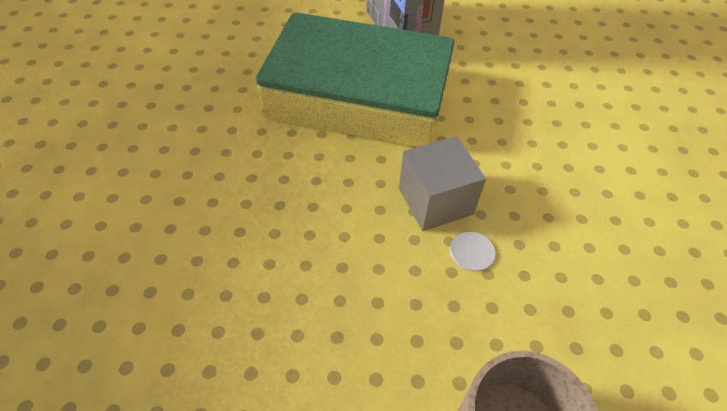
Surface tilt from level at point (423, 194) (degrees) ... 89
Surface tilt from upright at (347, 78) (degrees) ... 90
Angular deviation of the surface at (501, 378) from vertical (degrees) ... 2
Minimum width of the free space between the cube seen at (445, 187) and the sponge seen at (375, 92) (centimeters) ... 2.0
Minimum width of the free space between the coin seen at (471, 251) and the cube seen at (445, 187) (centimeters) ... 0.9
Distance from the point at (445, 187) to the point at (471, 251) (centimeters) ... 3.9
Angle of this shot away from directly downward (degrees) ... 36
